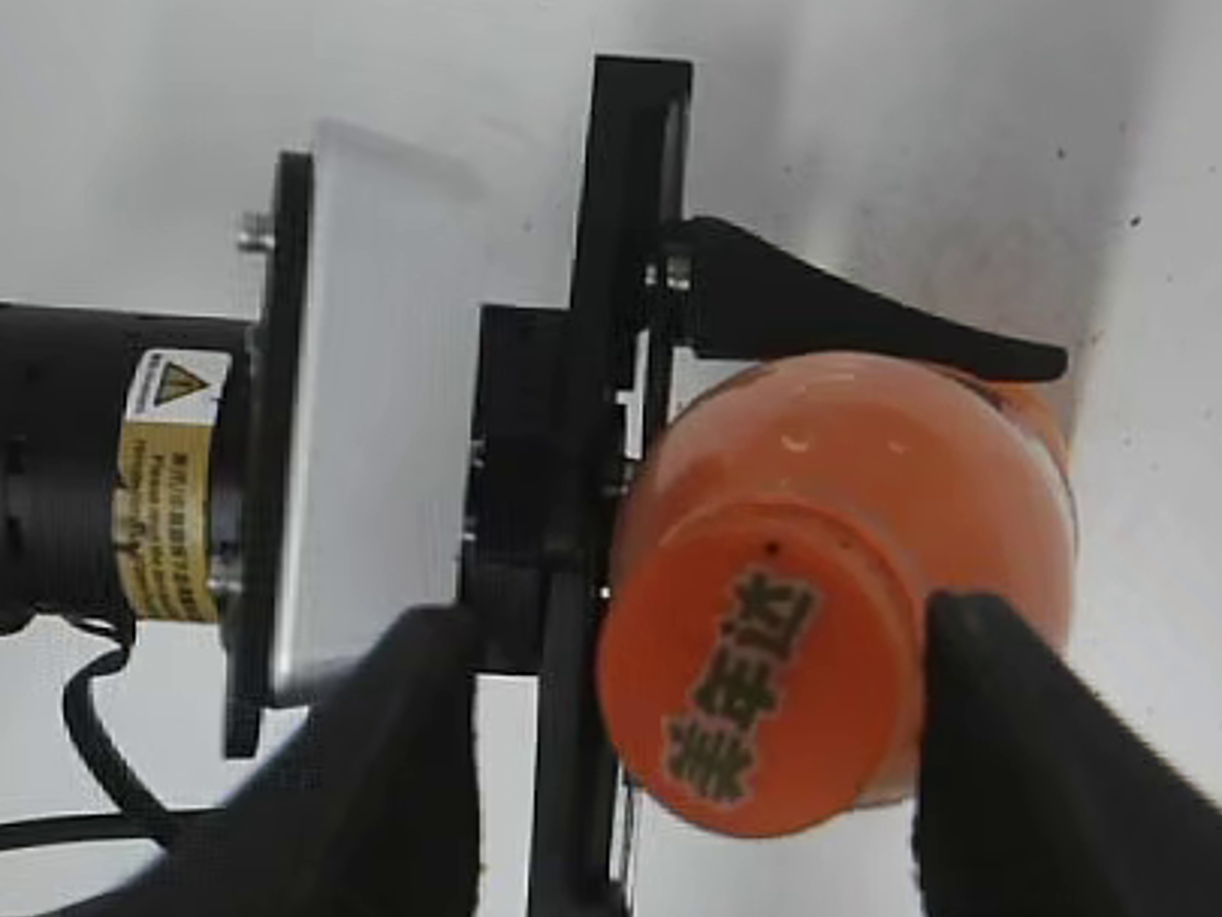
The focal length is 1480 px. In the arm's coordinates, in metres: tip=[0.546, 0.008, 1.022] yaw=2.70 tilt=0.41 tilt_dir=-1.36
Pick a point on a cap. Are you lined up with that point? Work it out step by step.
Cap: pixel (752, 680)
Where the gripper would land: (739, 661)
Offset right in the picture ≈ 0.001 m
Offset up in the picture ≈ -0.002 m
Picture right, in the arm's axes = (cos(yaw), sin(yaw)) = (cos(2.70), sin(2.70)) = (-0.904, 0.427)
Picture up, in the arm's axes = (-sin(yaw), cos(yaw)) = (-0.427, -0.904)
Move = offset right × picture right + offset up × picture up = 0.001 × (-0.904, 0.427) + (-0.002) × (-0.427, -0.904) = (0.000, 0.002) m
New position = tip + move = (0.546, 0.008) + (0.000, 0.002) = (0.546, 0.010) m
Length of the move = √(0.000² + 0.002²) = 0.002 m
Lined up (within 0.02 m)? 0.002 < 0.02, so yes
